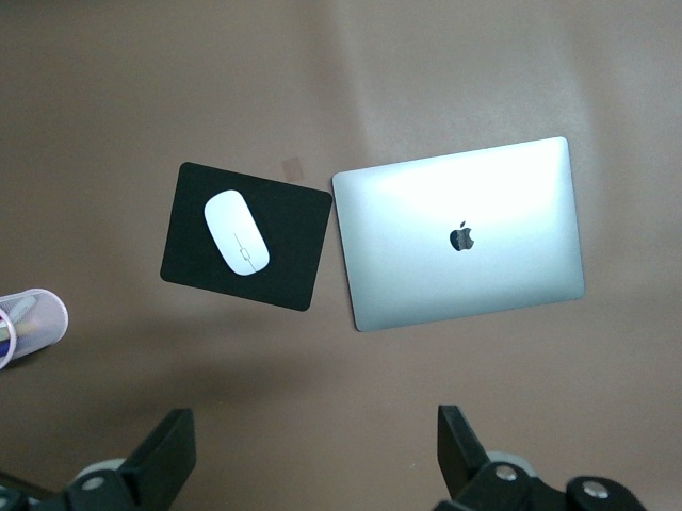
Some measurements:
**what is distance of the spot at pixel x=161, y=435 to the camera
a) 12.7 cm
b) 20.7 cm
c) 7.8 cm
d) 4.8 cm**
a) 12.7 cm

**What is the distance between the camera and the spot at pixel x=304, y=390?
a) 105.2 cm
b) 56.1 cm
c) 197.3 cm
d) 369.9 cm**
b) 56.1 cm

**Give me the depth of the spot at pixel x=600, y=135.
a) 27.5 cm
b) 7.6 cm
c) 52.3 cm
d) 14.5 cm**
c) 52.3 cm

